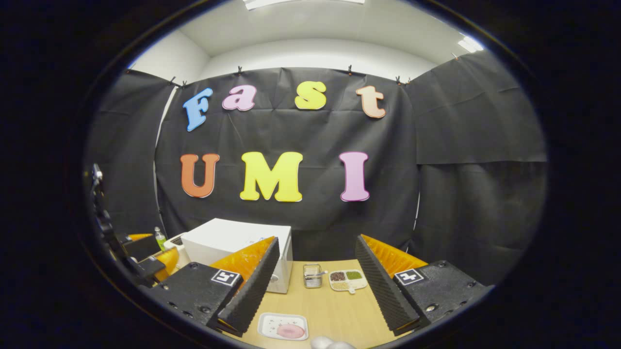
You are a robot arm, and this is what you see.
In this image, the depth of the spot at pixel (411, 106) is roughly 839 millimetres.
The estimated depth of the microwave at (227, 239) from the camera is 484 millimetres.
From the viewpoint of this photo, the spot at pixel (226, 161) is 811 millimetres away.
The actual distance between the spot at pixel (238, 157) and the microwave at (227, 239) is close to 545 millimetres.
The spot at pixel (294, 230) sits 846 millimetres from the camera.
